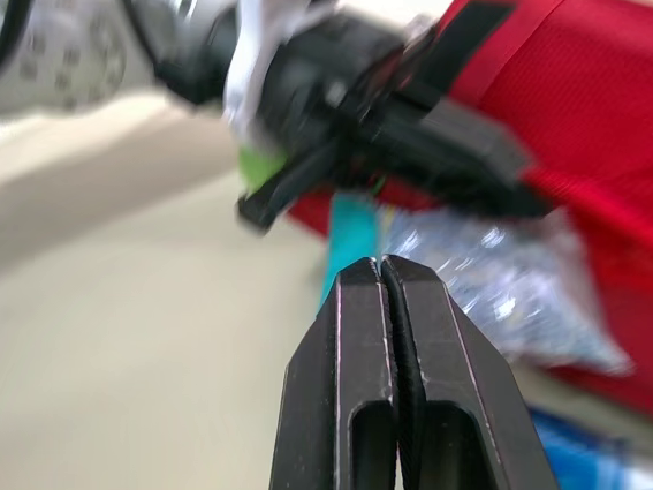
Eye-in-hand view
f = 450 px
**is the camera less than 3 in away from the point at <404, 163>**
No.

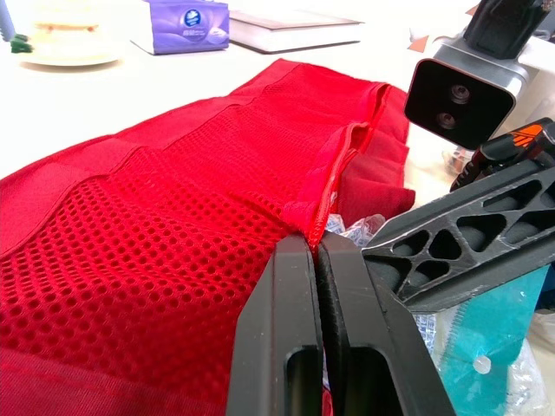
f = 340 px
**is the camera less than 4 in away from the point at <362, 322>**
Yes.

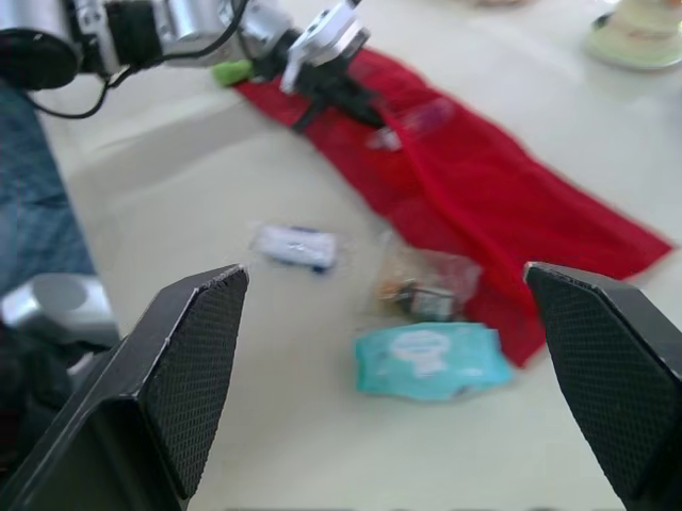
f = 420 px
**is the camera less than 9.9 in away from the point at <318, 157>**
No.

